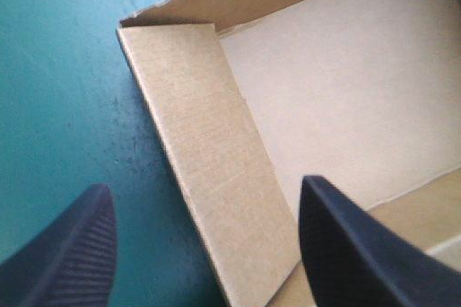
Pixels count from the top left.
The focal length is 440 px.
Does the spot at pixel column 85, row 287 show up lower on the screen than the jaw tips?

yes

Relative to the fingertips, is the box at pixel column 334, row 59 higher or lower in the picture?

higher

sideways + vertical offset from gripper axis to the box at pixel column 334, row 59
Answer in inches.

right by 4.4 inches, then down by 1.3 inches

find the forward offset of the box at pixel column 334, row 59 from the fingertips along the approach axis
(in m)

about 0.263 metres

